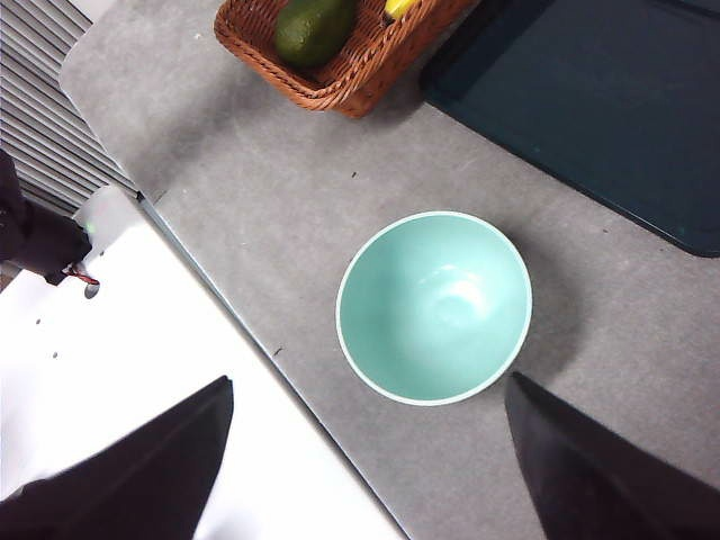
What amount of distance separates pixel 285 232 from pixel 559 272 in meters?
0.224

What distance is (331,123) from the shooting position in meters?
0.459

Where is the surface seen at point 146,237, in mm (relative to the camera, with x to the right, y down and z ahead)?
(-217, -30, 497)

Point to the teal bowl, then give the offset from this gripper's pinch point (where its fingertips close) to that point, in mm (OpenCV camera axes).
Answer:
(435, 307), offset (46, -2, 234)

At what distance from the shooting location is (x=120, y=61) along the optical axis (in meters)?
0.622

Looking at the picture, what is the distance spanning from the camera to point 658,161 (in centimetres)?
33.3

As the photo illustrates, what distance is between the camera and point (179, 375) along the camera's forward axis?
16.70 inches

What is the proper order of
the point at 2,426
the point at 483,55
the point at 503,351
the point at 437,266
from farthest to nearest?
the point at 2,426
the point at 483,55
the point at 437,266
the point at 503,351

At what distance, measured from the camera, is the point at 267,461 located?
1.209 feet

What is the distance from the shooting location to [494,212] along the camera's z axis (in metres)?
0.370

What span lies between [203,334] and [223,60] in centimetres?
30.5

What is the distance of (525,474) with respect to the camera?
4.37 inches

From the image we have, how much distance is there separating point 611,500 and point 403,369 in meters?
0.256

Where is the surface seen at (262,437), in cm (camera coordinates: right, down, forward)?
(-7.9, 12.5, 37.6)

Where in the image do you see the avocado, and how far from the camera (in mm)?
(313, 27), 447 mm

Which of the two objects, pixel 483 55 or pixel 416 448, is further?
pixel 483 55

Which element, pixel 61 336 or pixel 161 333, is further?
pixel 61 336

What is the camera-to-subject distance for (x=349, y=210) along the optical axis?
419 mm

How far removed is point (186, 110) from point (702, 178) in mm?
474
